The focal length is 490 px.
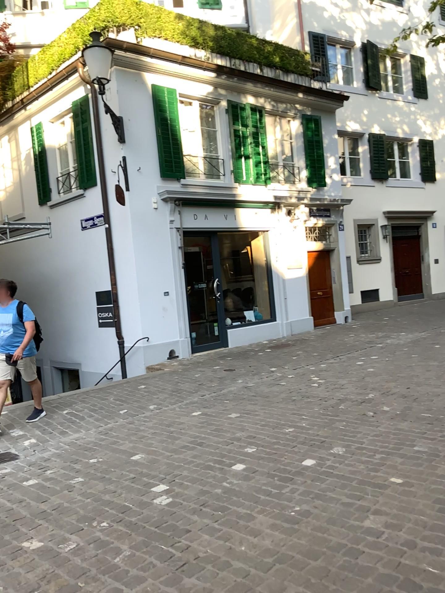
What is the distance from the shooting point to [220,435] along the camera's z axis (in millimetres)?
4547

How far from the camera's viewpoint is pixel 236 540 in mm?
2576

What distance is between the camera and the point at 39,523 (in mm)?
2990

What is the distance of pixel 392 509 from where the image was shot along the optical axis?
2707mm

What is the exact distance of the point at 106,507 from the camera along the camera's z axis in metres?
3.15

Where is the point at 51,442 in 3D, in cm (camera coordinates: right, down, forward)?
(-172, 154, 500)

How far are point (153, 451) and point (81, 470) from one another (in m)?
0.62

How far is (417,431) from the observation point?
3961 millimetres

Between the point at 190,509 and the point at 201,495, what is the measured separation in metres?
0.20

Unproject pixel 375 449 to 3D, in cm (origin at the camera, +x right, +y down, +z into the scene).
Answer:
(114, 118, 365)

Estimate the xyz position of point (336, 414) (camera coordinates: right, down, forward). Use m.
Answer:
(1.09, 1.19, 4.71)

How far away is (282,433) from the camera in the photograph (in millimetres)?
4340

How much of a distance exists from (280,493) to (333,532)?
596 mm

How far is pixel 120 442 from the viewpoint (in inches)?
185

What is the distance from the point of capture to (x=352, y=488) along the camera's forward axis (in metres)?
3.02
